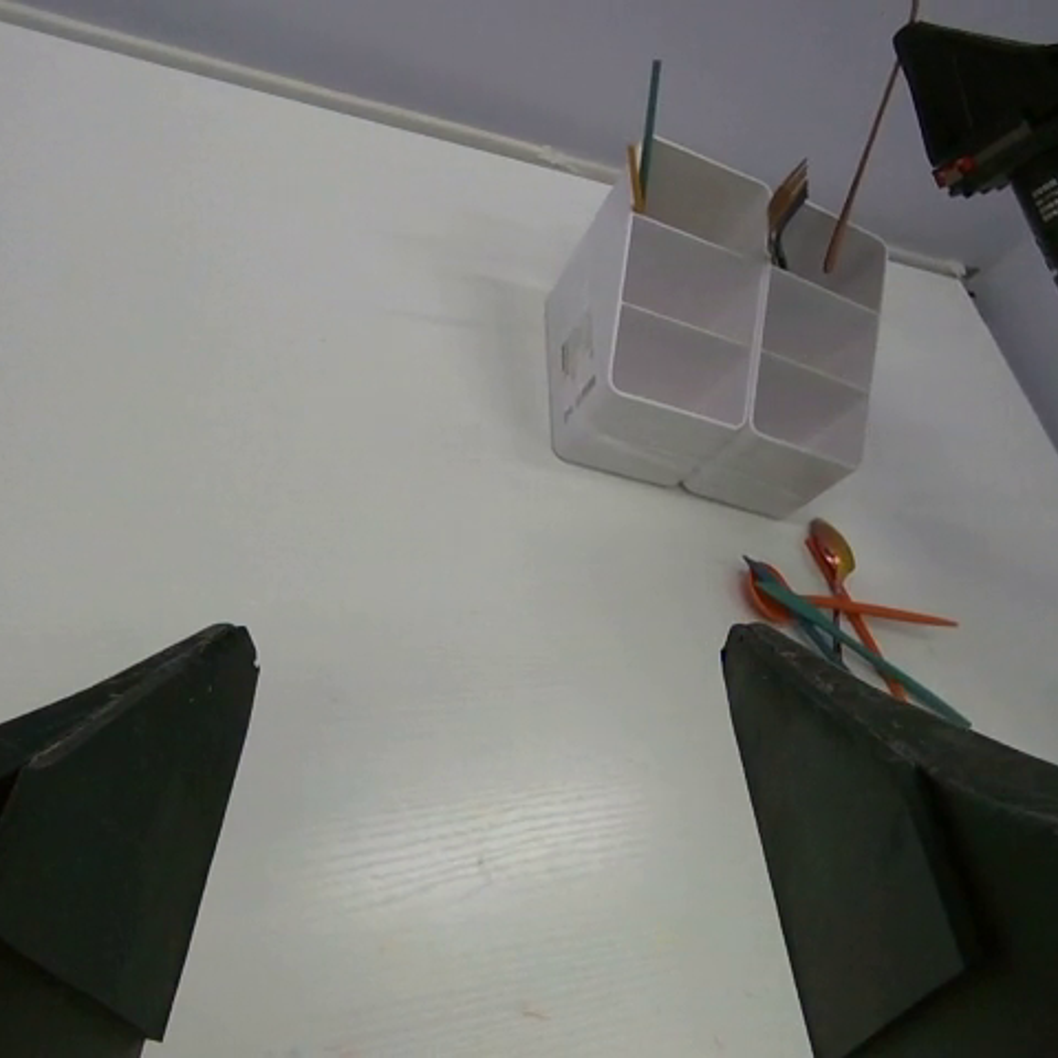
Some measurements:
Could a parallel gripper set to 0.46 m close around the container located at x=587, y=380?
yes

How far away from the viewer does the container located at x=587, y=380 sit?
approx. 0.500 m

